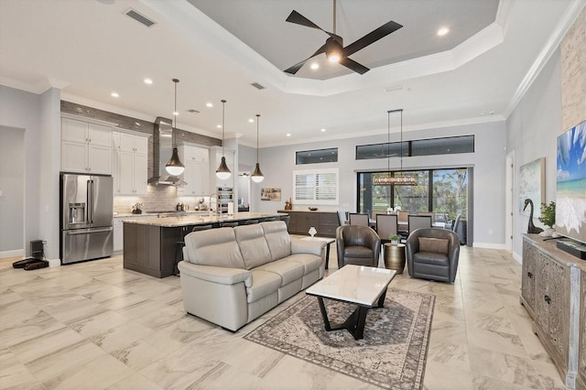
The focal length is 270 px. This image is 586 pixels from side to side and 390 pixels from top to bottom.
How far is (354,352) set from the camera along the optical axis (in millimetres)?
2414

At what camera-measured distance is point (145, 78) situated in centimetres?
493

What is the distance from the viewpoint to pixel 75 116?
566 centimetres

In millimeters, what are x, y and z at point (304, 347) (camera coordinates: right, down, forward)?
(104, 1386, 2494)

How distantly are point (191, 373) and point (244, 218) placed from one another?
3.81m

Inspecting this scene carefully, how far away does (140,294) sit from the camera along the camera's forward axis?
3854 millimetres

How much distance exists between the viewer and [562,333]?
2094mm

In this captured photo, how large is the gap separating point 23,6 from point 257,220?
484 cm

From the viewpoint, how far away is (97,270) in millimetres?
5055

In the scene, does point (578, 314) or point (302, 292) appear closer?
point (578, 314)

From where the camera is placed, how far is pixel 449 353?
7.94ft

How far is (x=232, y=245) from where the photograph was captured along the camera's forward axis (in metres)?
3.63

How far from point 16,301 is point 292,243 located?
12.4 feet

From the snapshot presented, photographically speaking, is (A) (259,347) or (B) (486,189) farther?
(B) (486,189)

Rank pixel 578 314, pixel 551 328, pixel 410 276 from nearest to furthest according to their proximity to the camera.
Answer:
1. pixel 578 314
2. pixel 551 328
3. pixel 410 276

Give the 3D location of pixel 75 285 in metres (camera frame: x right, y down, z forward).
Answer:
(-3.33, 1.38, 4.20)

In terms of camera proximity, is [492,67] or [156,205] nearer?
[492,67]

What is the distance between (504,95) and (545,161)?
2227mm

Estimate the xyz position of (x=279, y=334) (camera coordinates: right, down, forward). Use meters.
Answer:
(-0.13, 1.39, 2.72)

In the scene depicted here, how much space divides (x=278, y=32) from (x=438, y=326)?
4.23m

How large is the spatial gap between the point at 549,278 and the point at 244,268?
3.16 m

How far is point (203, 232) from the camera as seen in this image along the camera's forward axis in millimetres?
3414

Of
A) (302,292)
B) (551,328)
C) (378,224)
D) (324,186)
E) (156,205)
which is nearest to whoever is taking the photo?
(551,328)
